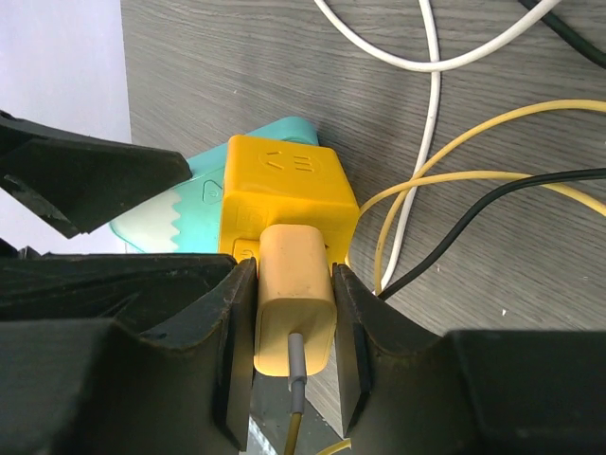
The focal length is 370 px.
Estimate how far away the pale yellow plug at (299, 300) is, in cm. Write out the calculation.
Physical size ≈ 2.5 cm
Endpoints: (259, 299), (334, 302)
Apparent size = √((334 − 259)² + (302 − 299)²) = 75 px
Depth = focal length × physical size ÷ apparent size = 370 × 2.5 ÷ 75 = 12.3 cm
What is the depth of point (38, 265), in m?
0.10
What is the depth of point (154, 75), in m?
0.40
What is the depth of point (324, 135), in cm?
22.4
